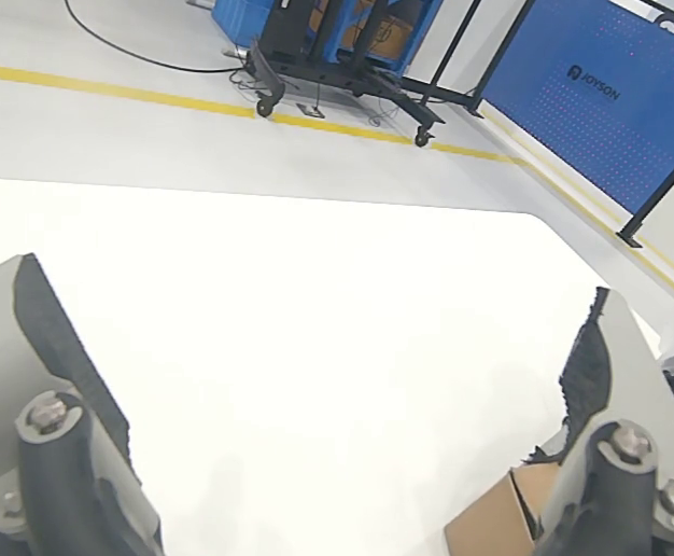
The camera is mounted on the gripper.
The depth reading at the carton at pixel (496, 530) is 28.7 cm.
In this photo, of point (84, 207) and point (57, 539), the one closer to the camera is point (57, 539).
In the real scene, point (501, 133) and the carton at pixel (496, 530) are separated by 392.3 cm, point to point.
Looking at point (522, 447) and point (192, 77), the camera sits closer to point (522, 447).
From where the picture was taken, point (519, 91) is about 365.6 cm away.
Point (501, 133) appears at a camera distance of 383.3 cm.
